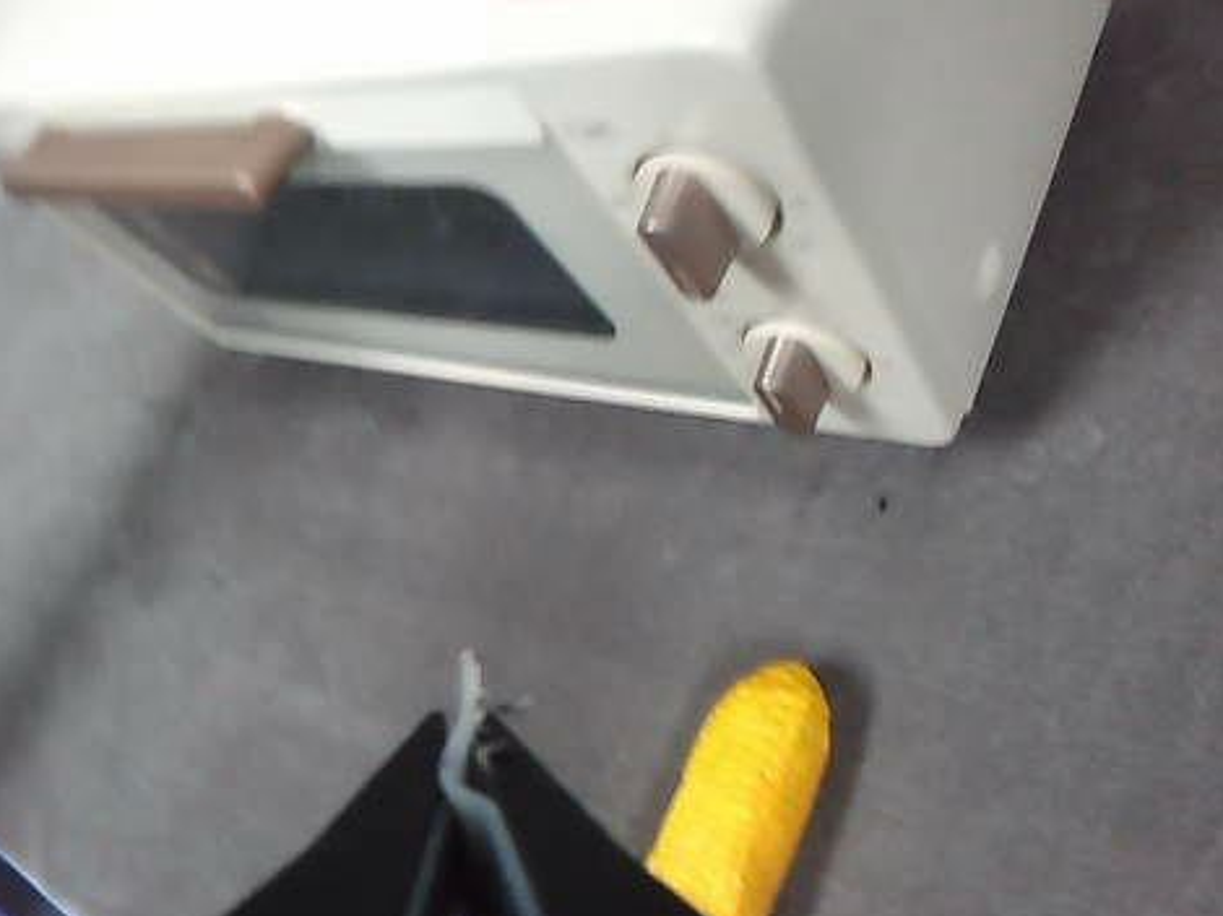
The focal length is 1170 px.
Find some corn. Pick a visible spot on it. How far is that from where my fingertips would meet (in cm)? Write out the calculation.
Where the fingertips would meet: at (464, 740), depth: about 13.4 cm
Corn: at (742, 802), depth: about 33.7 cm
Forward = object depth - fingertip depth = 33.7 - 13.4 = 20.3 cm
Right of the fingertips: about 8.0 cm
Down from the fingertips: about 5.7 cm
Total distance = sqrt(forward^2 + right^2 + down^2) = sqrt(20.3^2 + 8.0^2 + 5.7^2) = 22.6 cm
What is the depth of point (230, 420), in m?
0.59
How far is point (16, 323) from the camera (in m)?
0.74
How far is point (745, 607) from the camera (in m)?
0.40
